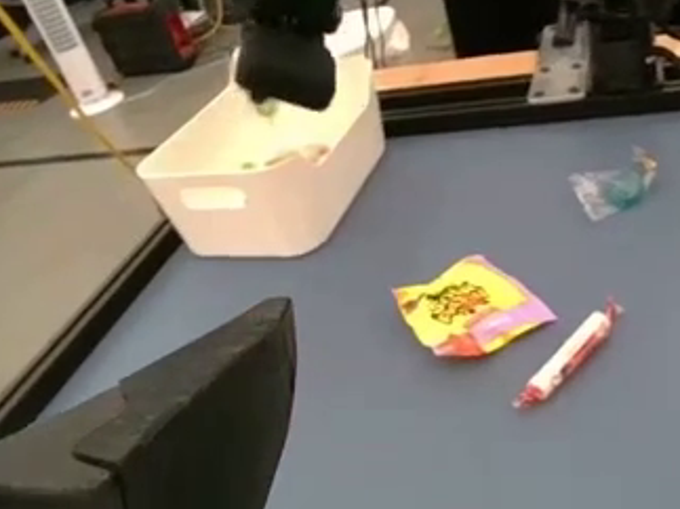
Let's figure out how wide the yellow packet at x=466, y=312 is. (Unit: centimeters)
Somewhere near 7.2 cm.
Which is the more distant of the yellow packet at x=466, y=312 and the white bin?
The white bin is the farther one.
